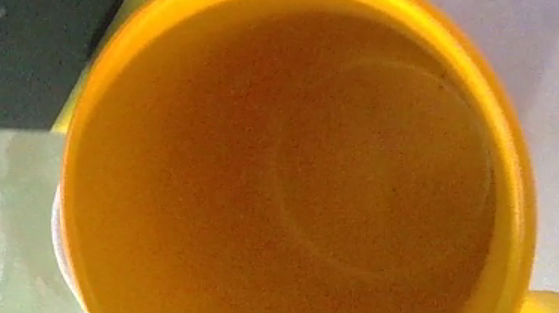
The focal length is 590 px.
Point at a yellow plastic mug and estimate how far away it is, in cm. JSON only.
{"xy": [298, 186], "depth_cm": 17.6}
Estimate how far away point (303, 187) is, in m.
0.17
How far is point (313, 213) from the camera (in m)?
0.17
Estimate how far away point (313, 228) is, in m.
0.17
